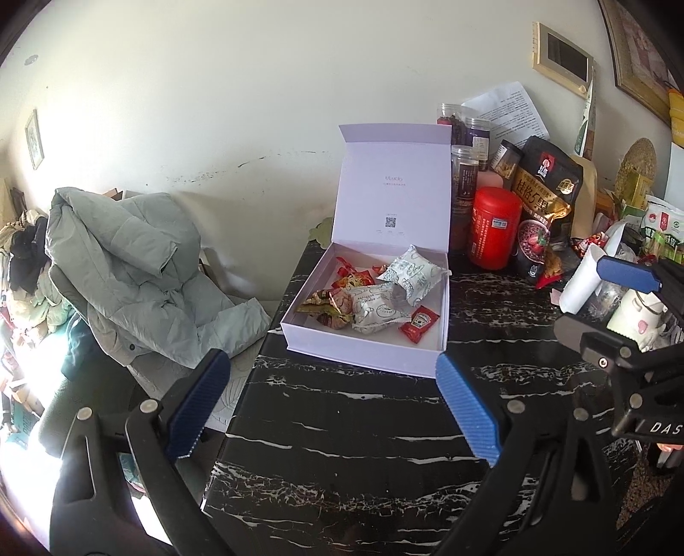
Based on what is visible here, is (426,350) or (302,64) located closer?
(426,350)

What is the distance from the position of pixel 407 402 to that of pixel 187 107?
893 mm

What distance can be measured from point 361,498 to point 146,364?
0.682m

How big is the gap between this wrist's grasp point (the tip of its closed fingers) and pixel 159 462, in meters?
0.099

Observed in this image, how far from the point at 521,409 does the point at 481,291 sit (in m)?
0.434

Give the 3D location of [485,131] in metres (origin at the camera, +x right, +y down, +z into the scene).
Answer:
(0.322, -0.303, 0.428)

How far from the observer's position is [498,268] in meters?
0.470

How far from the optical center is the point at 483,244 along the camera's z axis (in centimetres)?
45.7

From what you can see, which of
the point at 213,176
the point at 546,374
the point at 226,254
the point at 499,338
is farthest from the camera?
the point at 226,254

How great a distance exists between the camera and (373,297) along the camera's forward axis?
1.278ft

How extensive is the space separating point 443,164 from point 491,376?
39.0 cm

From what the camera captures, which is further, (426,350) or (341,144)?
(341,144)

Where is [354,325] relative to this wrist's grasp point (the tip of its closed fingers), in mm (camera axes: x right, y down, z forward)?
(31, 40, 251)

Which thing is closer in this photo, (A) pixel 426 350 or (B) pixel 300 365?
(A) pixel 426 350

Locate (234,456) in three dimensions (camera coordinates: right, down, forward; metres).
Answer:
(-0.124, 0.228, 0.253)

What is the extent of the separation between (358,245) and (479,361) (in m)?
0.303

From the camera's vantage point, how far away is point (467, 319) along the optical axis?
0.391 metres

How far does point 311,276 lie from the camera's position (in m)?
0.440

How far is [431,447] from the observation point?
24.3cm

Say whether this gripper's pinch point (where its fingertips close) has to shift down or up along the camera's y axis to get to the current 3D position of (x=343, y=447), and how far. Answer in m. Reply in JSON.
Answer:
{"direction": "down", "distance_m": 0.168}

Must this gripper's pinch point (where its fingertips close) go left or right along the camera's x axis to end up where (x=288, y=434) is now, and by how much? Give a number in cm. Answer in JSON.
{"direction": "left", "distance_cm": 5.6}

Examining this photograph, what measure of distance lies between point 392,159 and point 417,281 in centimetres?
26.3

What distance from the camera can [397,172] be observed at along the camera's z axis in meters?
0.481

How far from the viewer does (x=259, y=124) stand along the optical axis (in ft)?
1.967

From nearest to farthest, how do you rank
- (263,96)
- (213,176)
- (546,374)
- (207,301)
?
(546,374) < (263,96) < (213,176) < (207,301)

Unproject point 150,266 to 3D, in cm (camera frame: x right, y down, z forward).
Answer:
(-49.7, -2.1, 58.7)

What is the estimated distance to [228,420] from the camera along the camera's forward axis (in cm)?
56.8
